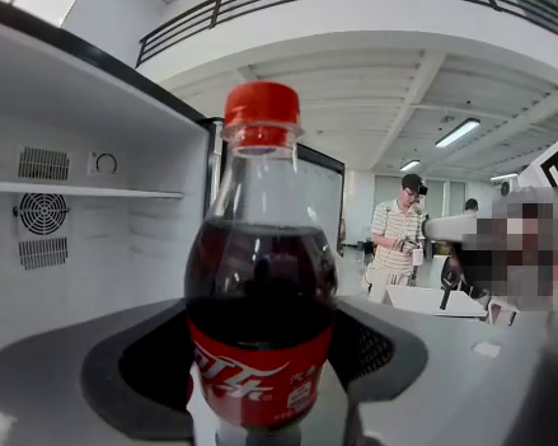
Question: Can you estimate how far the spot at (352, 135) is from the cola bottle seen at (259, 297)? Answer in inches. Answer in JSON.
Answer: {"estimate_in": 161.2}

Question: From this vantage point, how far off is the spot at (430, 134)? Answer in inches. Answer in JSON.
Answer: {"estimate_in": 110.8}

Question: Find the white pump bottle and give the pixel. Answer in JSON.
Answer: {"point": null}

